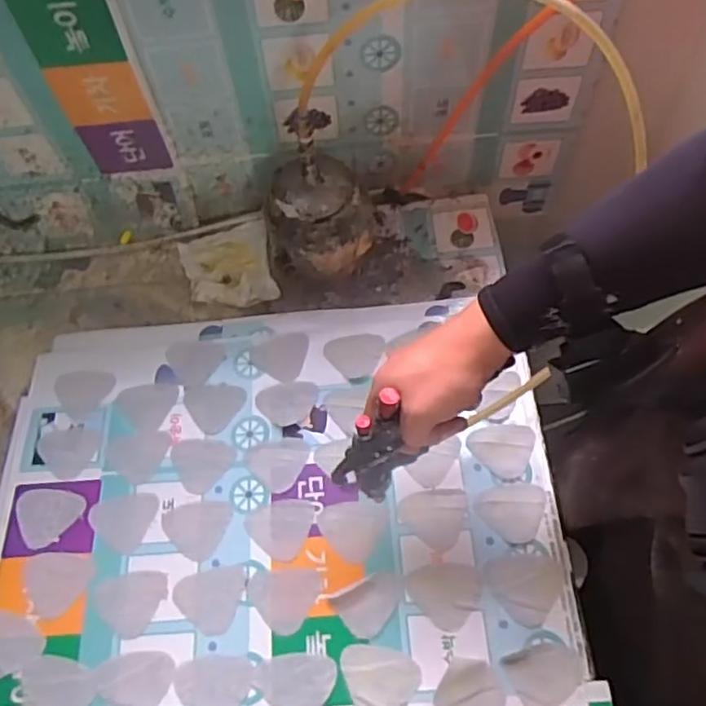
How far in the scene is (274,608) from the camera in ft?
1.862

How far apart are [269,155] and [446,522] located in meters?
0.433

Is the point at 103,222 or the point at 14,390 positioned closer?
the point at 14,390

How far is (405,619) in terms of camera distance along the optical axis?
559mm

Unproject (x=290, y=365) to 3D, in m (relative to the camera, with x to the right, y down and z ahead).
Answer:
(-0.066, 0.013, 0.675)

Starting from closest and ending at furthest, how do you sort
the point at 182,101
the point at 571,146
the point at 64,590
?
the point at 64,590, the point at 182,101, the point at 571,146

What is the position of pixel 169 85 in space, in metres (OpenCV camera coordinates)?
(-0.179, -0.260, 0.615)

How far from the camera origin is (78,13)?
546 mm

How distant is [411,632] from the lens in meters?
0.553

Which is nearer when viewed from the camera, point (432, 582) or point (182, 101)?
point (432, 582)

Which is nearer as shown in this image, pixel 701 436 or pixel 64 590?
pixel 701 436

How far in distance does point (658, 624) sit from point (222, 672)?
0.356m

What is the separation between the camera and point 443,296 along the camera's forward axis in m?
0.703

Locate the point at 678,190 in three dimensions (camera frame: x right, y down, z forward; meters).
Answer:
(0.195, -0.097, 0.379)

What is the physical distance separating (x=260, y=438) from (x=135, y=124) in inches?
13.67

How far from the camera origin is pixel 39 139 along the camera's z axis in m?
0.655

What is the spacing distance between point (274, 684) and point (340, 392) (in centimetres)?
27.4

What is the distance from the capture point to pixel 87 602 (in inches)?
22.56

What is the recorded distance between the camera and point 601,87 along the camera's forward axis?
25.85 inches

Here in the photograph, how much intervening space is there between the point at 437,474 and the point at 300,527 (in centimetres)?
14.0

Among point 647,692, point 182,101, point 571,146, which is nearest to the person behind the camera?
point 647,692

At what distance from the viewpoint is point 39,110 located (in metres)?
0.623

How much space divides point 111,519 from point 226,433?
0.134m
